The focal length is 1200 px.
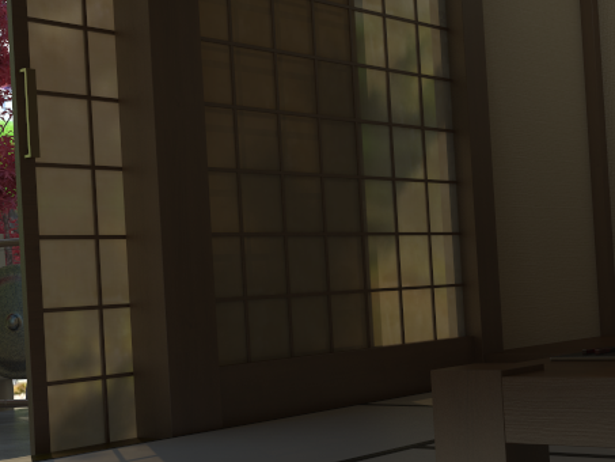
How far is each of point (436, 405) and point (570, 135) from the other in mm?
5106

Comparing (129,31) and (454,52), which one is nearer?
(129,31)

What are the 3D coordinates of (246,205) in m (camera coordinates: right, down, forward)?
(-0.24, -0.10, 4.75)

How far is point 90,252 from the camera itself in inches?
168

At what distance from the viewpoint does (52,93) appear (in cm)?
420

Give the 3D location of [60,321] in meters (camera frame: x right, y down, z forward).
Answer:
(-0.85, 0.31, 4.15)

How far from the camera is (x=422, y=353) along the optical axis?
18.0 feet

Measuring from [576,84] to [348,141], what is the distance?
2130mm

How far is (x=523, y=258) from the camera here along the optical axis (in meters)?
6.28

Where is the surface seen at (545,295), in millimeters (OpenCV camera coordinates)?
(1269, 345, 6426)

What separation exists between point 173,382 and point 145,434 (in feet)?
0.76

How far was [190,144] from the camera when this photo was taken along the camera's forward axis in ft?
14.5

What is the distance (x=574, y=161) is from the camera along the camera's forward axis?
6.79m

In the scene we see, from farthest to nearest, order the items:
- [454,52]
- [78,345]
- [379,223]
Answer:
[454,52]
[379,223]
[78,345]

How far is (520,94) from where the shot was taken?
6.38 meters

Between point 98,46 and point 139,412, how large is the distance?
1331mm

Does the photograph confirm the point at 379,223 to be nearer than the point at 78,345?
No

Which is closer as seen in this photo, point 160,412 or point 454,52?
point 160,412

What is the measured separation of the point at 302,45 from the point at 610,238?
264cm

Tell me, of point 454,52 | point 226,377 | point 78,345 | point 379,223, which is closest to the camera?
point 78,345

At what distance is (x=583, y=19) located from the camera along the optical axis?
695 cm

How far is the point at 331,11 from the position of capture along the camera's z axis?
5.25 meters

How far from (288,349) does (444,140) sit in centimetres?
152
